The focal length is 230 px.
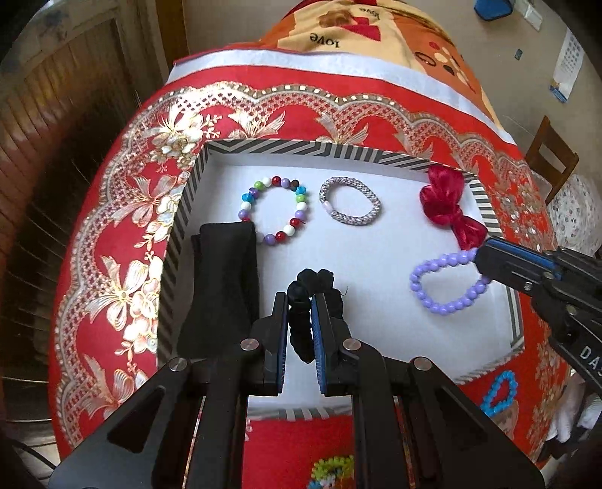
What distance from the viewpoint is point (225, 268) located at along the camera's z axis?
0.145m

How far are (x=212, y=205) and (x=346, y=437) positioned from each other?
0.232 metres

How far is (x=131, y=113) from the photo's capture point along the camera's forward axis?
373 millimetres

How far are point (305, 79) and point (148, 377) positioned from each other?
1.267ft

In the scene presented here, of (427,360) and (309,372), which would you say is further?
(309,372)

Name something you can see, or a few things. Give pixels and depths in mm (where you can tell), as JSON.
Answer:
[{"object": "black scrunchie", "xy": [301, 327], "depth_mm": 120}, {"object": "striped tray", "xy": [180, 226], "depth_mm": 166}, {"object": "bead bracelet", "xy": [274, 214]}, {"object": "purple bracelet", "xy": [447, 282]}]

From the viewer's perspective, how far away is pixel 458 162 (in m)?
0.281

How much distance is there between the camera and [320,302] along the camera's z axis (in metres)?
0.109

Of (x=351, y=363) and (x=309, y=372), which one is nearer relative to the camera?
(x=351, y=363)

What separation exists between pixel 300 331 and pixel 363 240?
117 millimetres

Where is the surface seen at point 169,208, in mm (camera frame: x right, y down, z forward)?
(-128, -38, 205)

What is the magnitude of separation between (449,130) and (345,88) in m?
0.182

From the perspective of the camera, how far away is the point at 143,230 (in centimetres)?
19.2

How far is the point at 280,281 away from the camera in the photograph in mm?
183

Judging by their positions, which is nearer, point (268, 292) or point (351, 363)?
point (351, 363)

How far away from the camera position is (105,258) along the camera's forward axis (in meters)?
0.175

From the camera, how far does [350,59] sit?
266 mm

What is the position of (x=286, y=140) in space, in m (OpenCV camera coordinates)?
(-0.010, -0.101, 0.204)
